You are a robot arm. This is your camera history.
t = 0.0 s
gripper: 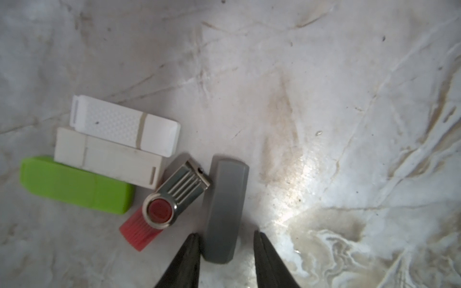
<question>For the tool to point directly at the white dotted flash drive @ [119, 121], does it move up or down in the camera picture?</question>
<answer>Needs to go up.</answer>
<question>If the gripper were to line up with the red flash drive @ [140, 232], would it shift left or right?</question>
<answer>Looks like left.</answer>
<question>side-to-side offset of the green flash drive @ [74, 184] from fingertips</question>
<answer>Estimate: 74 mm left.</answer>
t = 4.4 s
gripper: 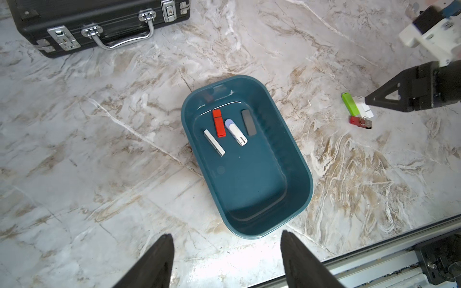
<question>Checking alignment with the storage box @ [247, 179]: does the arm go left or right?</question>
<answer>Hmm, right.</answer>
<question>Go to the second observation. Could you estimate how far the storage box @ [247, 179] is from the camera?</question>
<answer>313 mm, roughly.</answer>
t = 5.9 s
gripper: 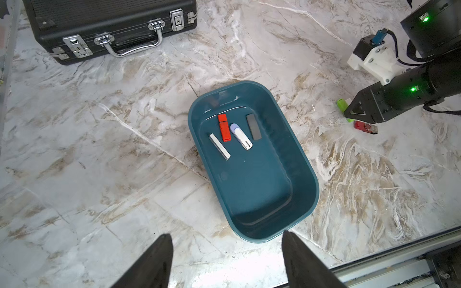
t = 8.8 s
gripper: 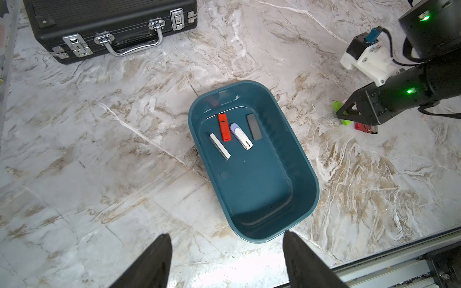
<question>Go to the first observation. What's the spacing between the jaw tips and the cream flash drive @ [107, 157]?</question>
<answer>Something like 76 mm.</answer>
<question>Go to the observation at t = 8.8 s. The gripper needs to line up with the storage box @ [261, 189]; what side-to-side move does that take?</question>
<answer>That's 64 mm right.</answer>
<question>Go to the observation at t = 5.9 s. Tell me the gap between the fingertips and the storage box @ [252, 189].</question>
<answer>Looks like 219 mm.</answer>
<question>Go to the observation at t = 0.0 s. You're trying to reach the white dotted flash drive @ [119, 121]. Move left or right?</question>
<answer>Hmm, left.</answer>
